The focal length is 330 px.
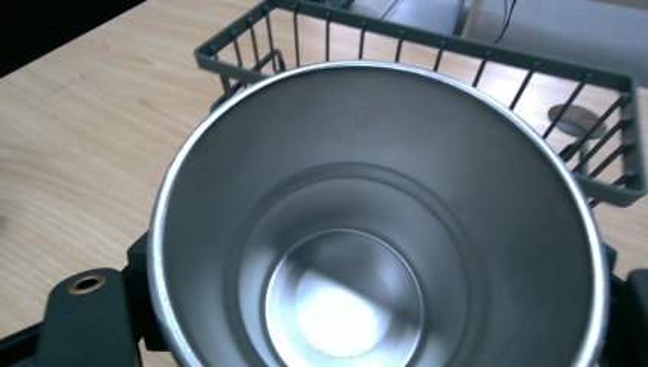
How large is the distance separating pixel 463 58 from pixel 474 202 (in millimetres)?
345

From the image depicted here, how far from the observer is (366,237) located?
0.13 meters

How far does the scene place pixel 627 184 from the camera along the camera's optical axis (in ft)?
0.46

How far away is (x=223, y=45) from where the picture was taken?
0.21 m

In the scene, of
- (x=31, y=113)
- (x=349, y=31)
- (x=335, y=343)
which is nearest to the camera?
(x=335, y=343)

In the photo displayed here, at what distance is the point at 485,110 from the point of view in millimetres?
67

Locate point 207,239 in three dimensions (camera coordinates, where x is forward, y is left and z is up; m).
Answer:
(0.072, 0.025, -0.012)

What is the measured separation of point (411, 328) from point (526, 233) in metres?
0.06

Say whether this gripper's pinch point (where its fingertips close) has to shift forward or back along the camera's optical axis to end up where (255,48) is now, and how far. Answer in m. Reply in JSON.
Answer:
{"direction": "forward", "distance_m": 0.166}

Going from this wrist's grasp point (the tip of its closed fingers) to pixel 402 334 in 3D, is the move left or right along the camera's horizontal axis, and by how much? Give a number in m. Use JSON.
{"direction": "right", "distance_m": 0.018}

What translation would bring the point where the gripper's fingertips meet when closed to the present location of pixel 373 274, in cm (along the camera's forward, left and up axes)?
(1.2, -1.0, -2.6)

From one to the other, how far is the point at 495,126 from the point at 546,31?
2.10 m

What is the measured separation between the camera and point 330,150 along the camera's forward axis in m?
0.09

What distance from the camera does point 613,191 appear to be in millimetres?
130

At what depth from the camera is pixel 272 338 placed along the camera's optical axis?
4.36 inches

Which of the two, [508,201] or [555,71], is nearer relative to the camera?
[508,201]

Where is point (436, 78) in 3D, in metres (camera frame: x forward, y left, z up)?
(0.070, -0.024, 0.022)

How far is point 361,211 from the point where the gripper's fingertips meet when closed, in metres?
0.006

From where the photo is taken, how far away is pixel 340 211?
0.12 meters

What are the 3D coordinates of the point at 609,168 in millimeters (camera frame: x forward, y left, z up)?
(270, -235, 13)

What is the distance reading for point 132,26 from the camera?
0.42 m

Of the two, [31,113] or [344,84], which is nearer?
[344,84]

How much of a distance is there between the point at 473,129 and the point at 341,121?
31 mm

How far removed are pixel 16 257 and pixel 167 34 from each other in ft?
0.98

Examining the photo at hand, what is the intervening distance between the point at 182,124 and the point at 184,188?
27.4cm

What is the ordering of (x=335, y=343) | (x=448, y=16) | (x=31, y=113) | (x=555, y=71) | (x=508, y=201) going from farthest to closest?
1. (x=448, y=16)
2. (x=31, y=113)
3. (x=555, y=71)
4. (x=335, y=343)
5. (x=508, y=201)

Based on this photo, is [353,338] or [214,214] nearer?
[214,214]
